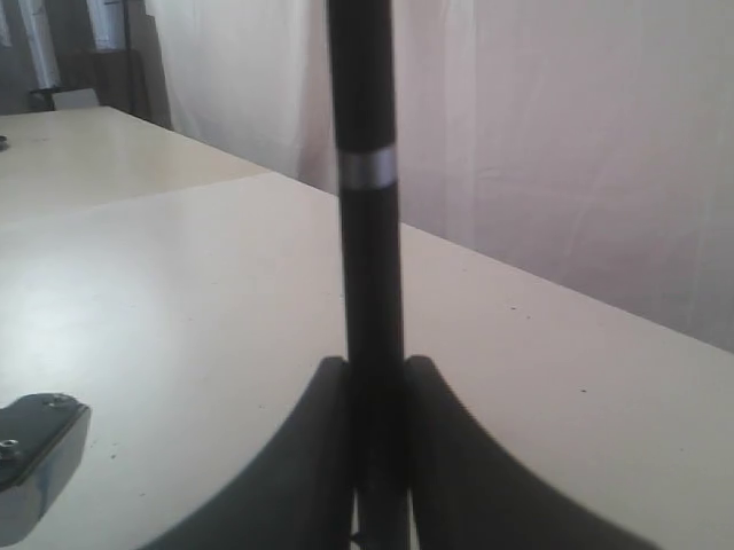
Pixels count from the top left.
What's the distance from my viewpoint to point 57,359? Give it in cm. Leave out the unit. 50.7
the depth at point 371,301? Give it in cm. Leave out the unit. 9.5
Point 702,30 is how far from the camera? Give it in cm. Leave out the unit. 51.2
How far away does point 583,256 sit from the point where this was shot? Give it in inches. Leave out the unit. 27.0
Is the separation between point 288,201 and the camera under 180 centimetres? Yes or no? yes
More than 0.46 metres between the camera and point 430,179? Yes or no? yes
